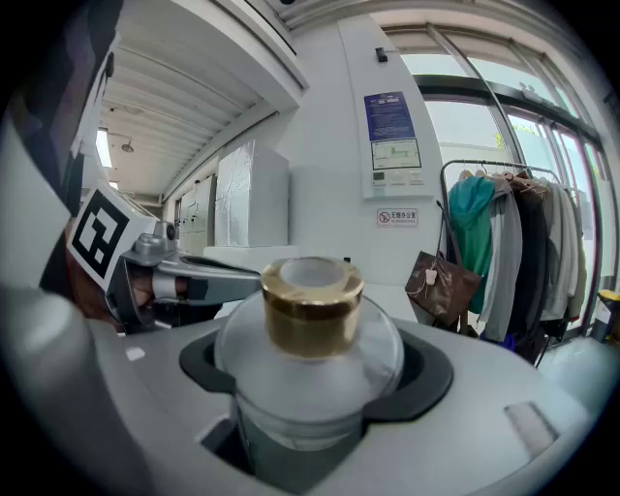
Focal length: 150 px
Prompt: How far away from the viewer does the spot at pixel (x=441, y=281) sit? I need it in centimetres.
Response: About 56.8 centimetres

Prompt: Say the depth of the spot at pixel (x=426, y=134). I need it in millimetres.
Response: About 634 millimetres

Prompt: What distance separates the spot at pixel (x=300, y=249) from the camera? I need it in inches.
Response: About 43.2 inches

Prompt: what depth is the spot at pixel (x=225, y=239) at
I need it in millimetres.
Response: About 882 millimetres

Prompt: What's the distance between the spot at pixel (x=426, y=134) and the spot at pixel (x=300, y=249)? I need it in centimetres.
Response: About 117.1 centimetres

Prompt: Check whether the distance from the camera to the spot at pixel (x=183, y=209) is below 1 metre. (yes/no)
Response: No

